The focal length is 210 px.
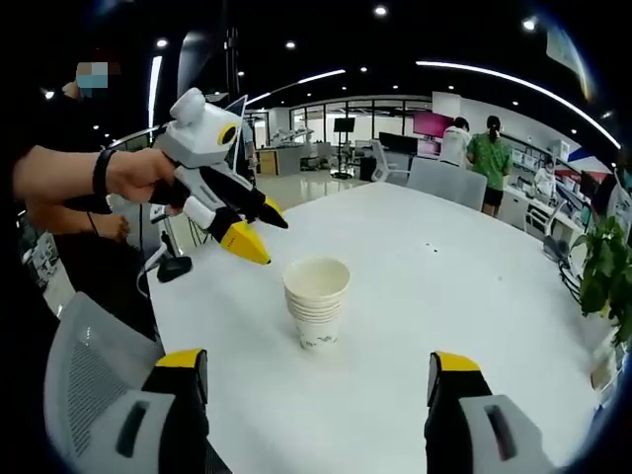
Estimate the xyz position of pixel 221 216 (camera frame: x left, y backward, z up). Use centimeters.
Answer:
(9.0, -17.8, 3.4)

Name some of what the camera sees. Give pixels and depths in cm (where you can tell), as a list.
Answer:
- person (59, 178)
- grey mesh chair (88, 365)
- round white table (464, 276): 39.3 cm

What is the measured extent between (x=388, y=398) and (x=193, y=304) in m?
0.363

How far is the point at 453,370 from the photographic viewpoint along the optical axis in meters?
0.068

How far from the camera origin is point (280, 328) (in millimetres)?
302

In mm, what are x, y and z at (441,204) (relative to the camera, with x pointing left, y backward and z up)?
(-585, -830, 227)

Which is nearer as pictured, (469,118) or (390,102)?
(469,118)

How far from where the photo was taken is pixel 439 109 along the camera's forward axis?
299.7 cm

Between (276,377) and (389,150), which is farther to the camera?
(389,150)

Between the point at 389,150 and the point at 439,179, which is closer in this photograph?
the point at 439,179

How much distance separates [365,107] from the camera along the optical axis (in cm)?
437.3

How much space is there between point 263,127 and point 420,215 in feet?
19.433

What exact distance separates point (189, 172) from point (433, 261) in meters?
0.505

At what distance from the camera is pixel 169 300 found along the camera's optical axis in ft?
1.115

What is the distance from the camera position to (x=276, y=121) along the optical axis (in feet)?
16.588

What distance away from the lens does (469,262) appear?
438mm

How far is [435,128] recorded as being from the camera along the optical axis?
2.053 metres

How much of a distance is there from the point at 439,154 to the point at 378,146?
111.8cm
